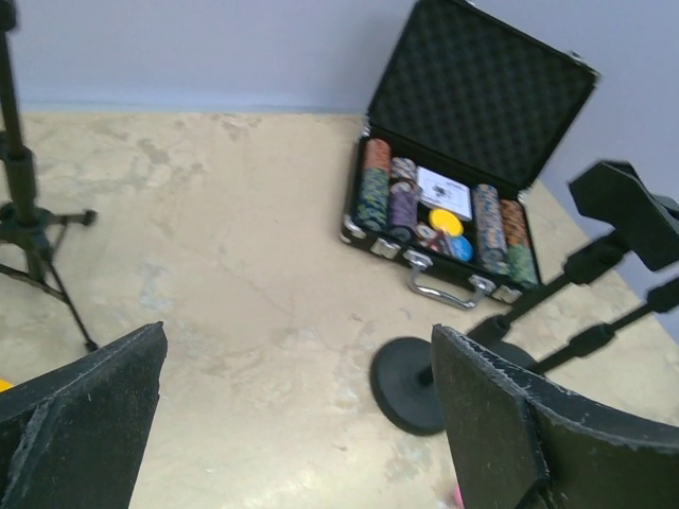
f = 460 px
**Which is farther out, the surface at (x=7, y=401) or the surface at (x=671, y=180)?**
the surface at (x=671, y=180)

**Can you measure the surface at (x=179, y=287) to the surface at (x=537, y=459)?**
0.432m

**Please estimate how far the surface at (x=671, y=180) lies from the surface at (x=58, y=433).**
0.901m

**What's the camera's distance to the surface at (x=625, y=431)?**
0.067m

